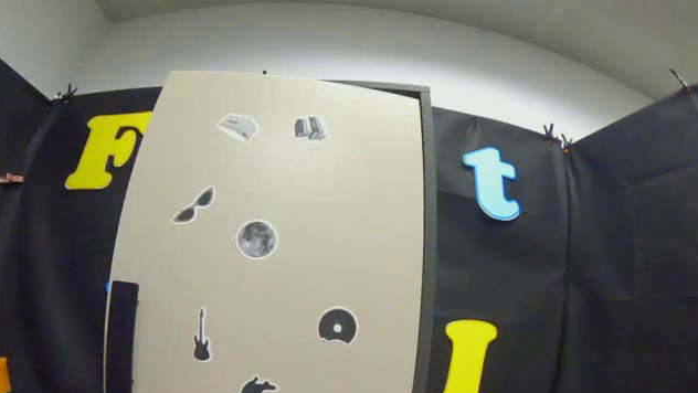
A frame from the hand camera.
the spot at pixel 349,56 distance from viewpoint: 122 centimetres
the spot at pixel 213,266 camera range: 34 centimetres
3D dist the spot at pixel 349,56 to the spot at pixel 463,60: 44 centimetres
